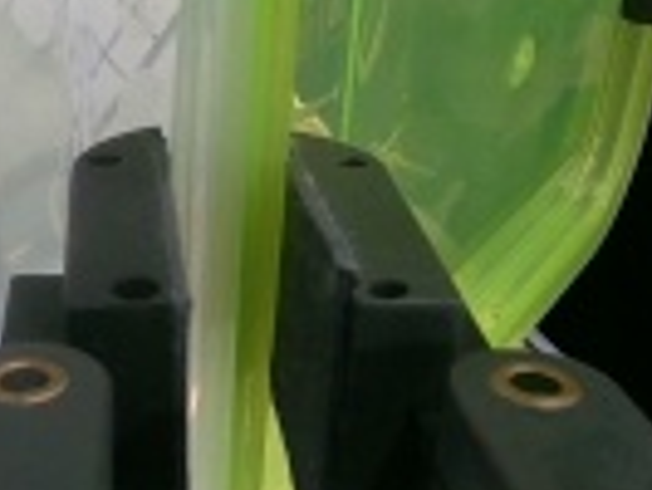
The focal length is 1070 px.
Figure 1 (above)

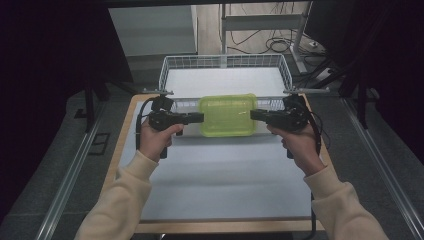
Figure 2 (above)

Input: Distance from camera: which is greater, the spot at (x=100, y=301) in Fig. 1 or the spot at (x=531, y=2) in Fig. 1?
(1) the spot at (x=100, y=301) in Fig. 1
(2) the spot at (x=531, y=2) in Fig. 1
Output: (2) the spot at (x=531, y=2) in Fig. 1
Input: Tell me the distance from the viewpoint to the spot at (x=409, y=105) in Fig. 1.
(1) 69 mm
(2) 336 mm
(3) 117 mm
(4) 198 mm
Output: (4) 198 mm
